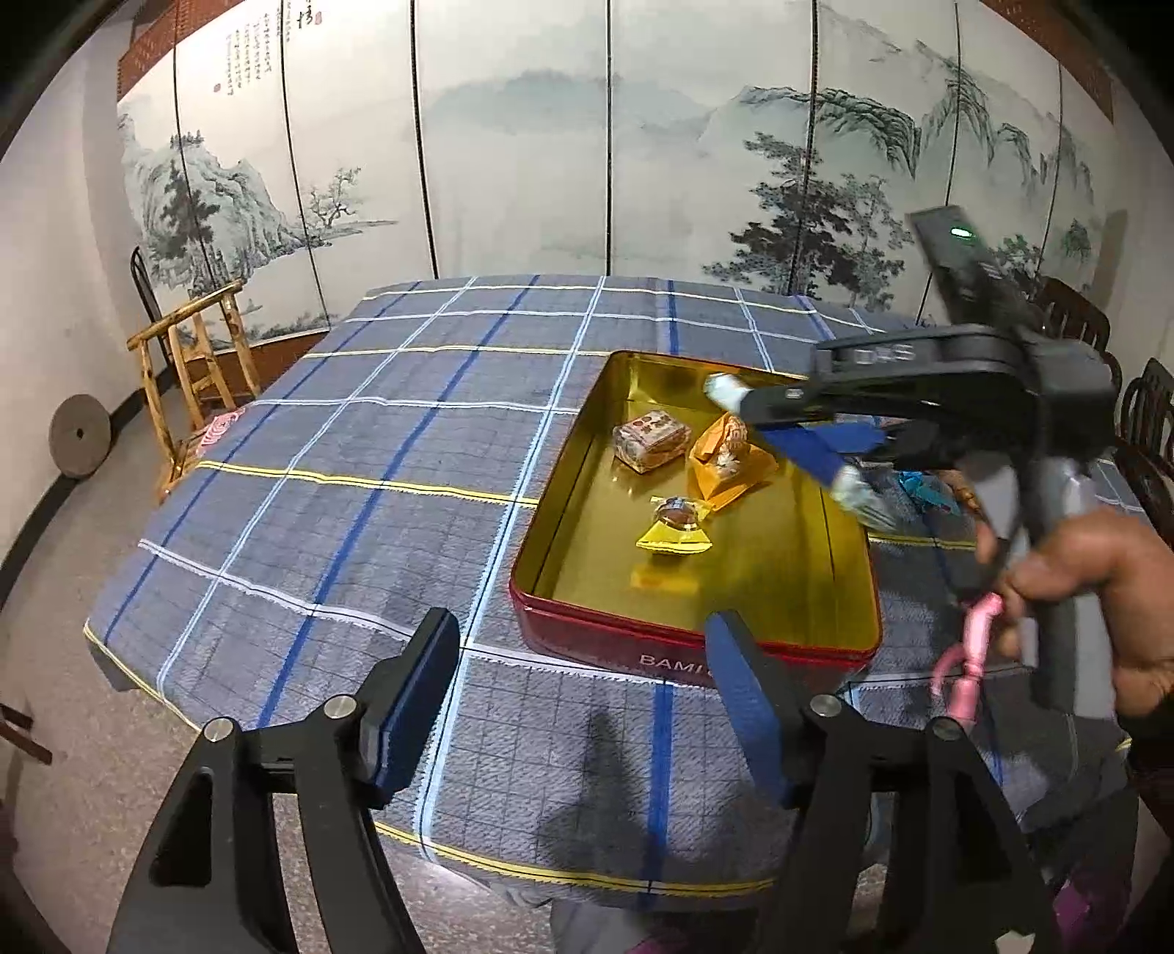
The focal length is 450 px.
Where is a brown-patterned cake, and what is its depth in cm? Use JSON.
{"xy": [651, 438], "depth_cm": 30.5}
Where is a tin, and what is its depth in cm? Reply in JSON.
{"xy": [844, 610], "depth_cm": 21.6}
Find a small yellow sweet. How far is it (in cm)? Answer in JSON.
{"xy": [676, 525], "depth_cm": 24.8}
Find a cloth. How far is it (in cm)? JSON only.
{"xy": [329, 454], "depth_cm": 33.8}
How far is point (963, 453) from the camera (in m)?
0.167
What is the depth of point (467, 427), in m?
0.358
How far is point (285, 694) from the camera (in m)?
0.192
